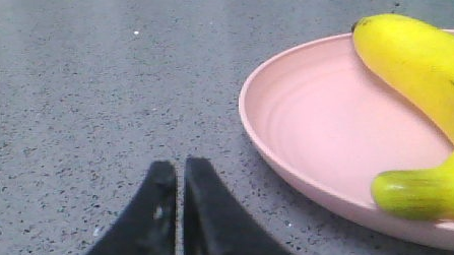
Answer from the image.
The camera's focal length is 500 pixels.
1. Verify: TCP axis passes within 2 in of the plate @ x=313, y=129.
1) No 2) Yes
1
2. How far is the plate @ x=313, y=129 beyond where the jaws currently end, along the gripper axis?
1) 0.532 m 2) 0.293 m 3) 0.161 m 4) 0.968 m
3
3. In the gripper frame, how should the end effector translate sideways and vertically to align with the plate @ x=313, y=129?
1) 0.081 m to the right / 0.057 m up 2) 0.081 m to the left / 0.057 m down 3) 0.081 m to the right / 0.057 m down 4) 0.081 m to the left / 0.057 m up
3
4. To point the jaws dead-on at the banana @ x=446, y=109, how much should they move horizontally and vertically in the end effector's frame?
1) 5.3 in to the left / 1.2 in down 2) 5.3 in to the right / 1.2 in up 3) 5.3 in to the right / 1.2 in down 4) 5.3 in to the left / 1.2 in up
3
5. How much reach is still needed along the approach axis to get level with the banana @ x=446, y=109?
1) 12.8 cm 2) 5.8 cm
1
